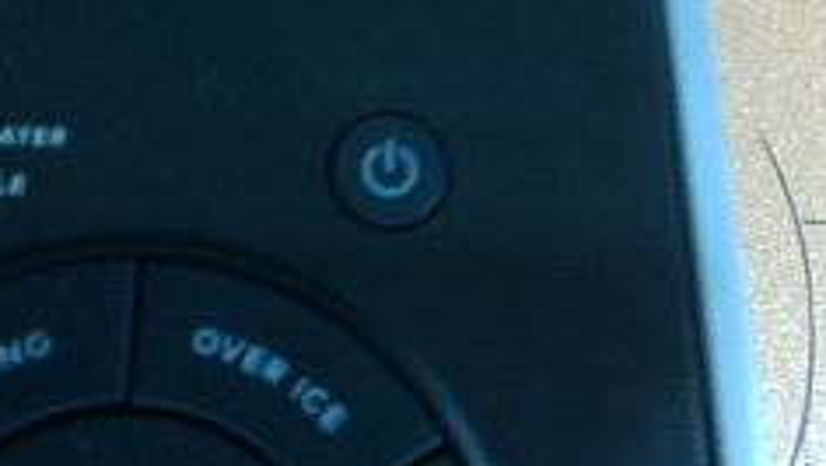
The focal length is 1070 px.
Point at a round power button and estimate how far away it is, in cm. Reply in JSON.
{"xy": [386, 162], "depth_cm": 10.7}
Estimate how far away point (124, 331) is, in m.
0.097
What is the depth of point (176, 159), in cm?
10.5
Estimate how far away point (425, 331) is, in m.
0.102
